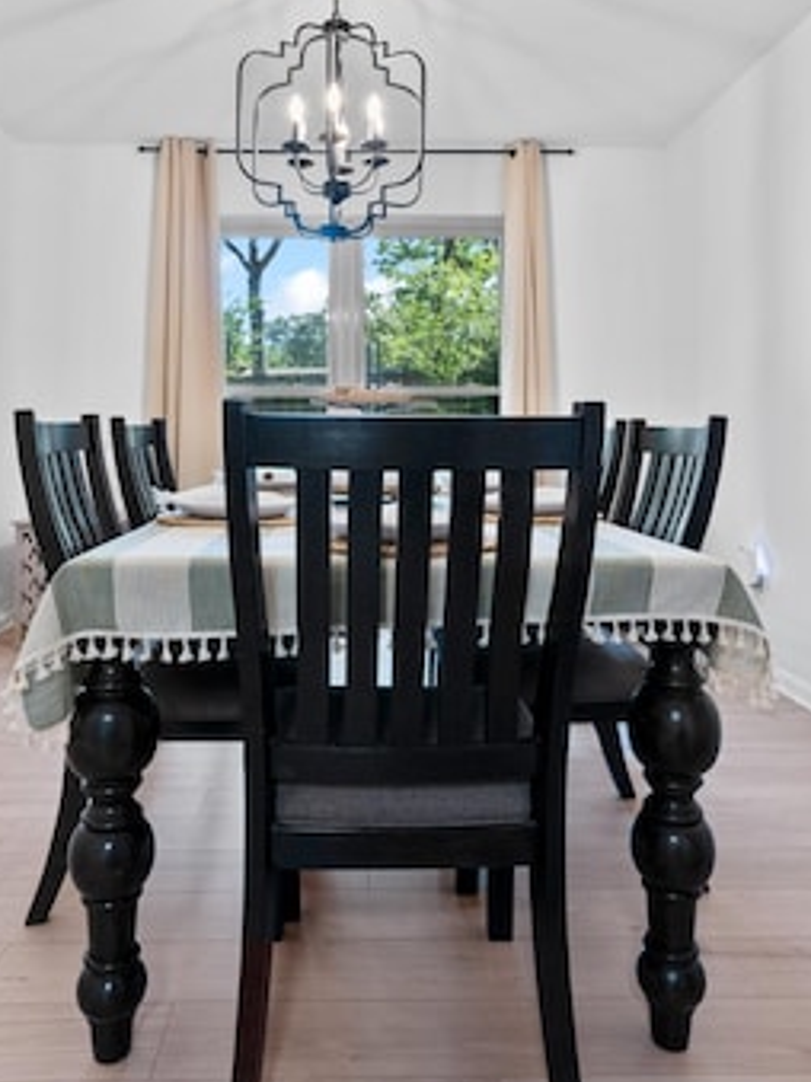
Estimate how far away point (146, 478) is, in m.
2.328
